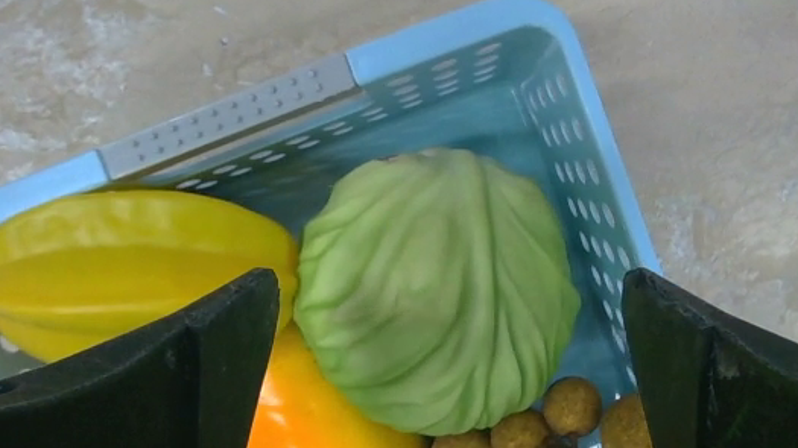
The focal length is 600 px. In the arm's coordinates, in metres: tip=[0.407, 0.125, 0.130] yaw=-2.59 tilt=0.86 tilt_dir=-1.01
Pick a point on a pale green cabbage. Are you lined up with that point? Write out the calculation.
Pale green cabbage: pixel (438, 298)
Where the gripper would land if lowered vertically: (451, 272)
Offset right in the picture ≈ -0.004 m
Offset up in the picture ≈ -0.007 m
Picture right, in the arm's axes = (cos(yaw), sin(yaw)) = (cos(-2.59), sin(-2.59)) = (-0.852, -0.524)
Picture up, in the arm's axes = (-sin(yaw), cos(yaw)) = (0.524, -0.852)
Move = offset right · picture right + offset up · picture up = -0.004 · (-0.852, -0.524) + (-0.007) · (0.524, -0.852) = (0.000, 0.008) m
Goal = tip + move = (0.407, 0.125) + (0.000, 0.008) = (0.407, 0.133) m
Distance to move = √(0.000² + 0.008²) = 0.008 m
Lined up (within 0.02 m)? 0.008 < 0.02, so yes
